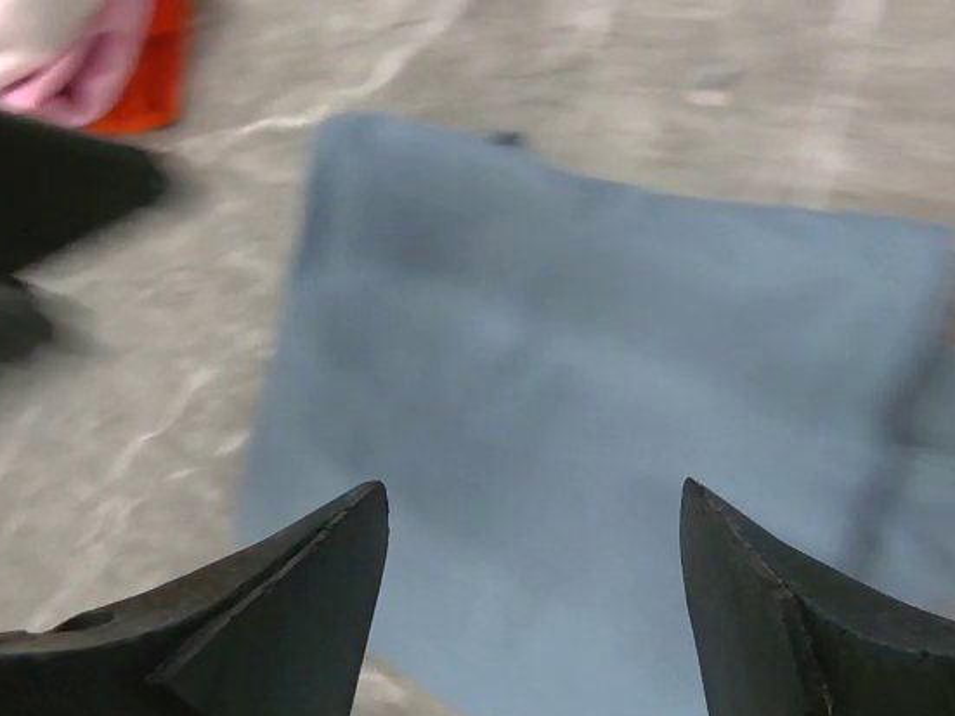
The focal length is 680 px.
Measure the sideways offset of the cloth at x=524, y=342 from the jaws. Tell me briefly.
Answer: Should be 0.8cm to the left.
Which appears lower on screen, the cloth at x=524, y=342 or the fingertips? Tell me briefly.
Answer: In the shot, the fingertips appear lower than the cloth at x=524, y=342.
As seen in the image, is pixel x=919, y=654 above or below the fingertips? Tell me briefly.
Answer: Pixel x=919, y=654 appears below the fingertips in the image.
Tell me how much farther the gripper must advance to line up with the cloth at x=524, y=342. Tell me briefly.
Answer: Estimated 12.0cm.
